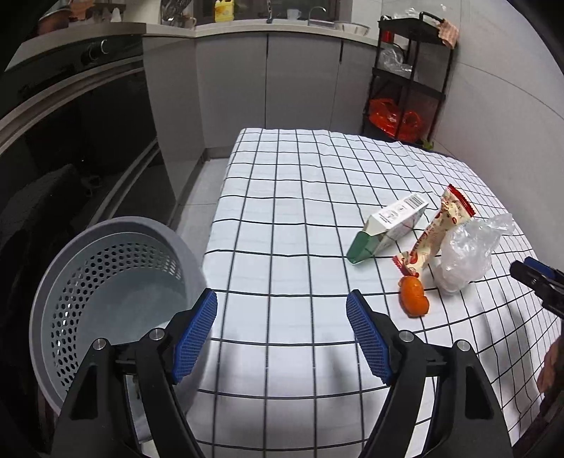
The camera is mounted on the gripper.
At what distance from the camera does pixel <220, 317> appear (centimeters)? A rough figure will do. around 18 cm
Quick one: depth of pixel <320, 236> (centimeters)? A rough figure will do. around 25 cm
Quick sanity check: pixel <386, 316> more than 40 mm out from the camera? yes
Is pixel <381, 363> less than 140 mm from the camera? yes
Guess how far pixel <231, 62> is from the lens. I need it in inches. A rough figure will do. around 31 in
